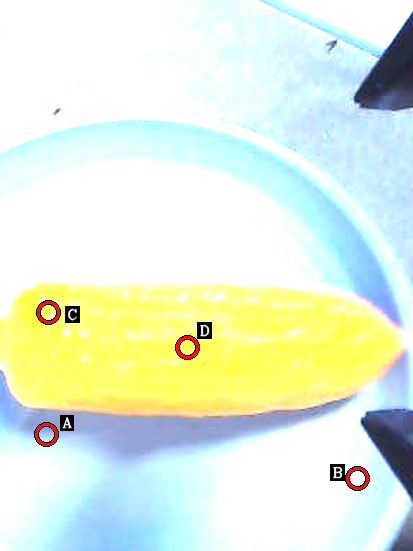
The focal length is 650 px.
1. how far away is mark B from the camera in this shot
24.3 centimetres.
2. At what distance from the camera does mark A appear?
25.7 centimetres.
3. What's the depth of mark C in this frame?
23.3 centimetres.
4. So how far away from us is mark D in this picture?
22.7 centimetres.
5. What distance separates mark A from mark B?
12.0 centimetres.
